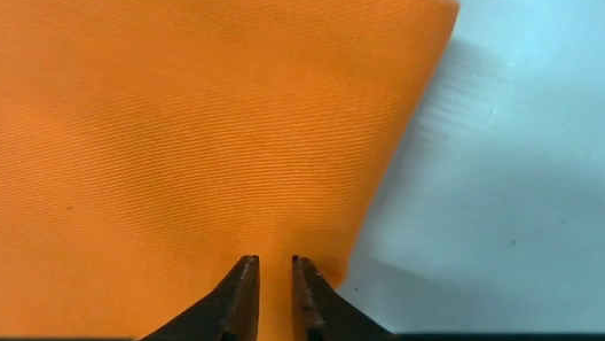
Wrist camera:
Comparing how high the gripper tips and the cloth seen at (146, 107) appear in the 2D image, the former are lower.
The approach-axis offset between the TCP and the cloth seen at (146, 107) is 6 cm.
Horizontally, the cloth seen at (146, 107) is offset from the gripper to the left.
